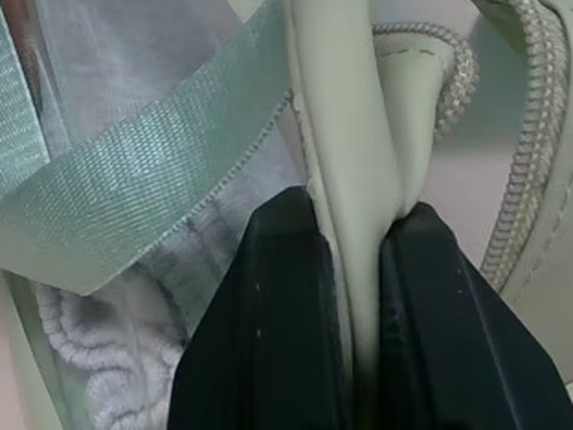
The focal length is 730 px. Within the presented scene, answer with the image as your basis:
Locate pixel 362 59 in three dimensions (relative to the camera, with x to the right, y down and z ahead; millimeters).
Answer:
(9, -19, 86)

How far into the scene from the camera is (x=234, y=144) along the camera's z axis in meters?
0.109

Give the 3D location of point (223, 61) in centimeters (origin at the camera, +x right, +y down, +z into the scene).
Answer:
(-1.0, -2.3, 10.9)

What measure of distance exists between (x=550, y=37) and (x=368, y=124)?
0.091 feet

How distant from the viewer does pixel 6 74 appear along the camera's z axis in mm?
165

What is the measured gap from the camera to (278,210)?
3.35 inches

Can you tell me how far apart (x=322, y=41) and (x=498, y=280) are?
0.038 metres

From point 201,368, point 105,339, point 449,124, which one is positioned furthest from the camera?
point 105,339

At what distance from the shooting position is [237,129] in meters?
0.108

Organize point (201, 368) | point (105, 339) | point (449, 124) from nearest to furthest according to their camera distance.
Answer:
point (201, 368) < point (449, 124) < point (105, 339)

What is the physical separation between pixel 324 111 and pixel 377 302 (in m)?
0.022

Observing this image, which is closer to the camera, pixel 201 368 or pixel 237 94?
pixel 201 368

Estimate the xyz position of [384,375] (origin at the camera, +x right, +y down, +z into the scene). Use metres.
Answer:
(0.010, 0.016, 0.073)

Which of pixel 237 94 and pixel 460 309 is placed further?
pixel 237 94

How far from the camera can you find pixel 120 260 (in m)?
0.123

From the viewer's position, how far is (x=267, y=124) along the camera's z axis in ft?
0.339

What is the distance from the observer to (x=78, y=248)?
12.5 cm

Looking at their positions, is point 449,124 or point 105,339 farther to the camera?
point 105,339

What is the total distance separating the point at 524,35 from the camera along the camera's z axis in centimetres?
8.9

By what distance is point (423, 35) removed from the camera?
0.094m
